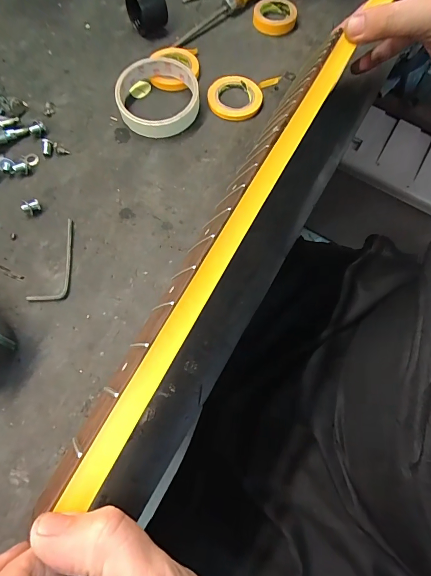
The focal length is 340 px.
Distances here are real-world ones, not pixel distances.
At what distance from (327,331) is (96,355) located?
10.81 inches

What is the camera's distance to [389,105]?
862mm

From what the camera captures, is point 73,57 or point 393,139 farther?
point 393,139

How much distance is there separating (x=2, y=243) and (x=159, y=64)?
0.246 m

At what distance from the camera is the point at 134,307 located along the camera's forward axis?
290mm

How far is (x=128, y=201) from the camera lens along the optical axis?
326 millimetres

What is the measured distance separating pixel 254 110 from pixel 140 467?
0.355 metres

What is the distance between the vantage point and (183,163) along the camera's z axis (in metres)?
0.345

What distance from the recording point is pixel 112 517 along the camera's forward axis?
0.517 ft

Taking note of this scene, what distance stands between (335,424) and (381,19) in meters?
0.397

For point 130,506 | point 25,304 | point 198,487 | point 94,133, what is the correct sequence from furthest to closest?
point 198,487 > point 94,133 > point 25,304 > point 130,506

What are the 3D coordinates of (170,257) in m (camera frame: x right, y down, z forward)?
(-0.041, -0.028, 0.309)

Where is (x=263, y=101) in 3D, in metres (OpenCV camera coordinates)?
(0.052, -0.205, 0.374)

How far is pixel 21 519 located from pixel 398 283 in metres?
0.438

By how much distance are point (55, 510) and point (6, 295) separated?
18.9 cm

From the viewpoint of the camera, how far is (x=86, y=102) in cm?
37.3

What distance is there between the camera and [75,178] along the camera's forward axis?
1.107ft

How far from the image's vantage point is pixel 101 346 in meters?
0.277

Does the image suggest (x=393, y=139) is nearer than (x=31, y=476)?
No

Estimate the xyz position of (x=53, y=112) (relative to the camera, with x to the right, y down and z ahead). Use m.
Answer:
(-0.175, -0.188, 0.367)

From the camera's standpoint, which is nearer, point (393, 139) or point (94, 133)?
point (94, 133)

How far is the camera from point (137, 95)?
0.383 m

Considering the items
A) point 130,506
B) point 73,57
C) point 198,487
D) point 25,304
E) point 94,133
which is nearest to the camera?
point 130,506
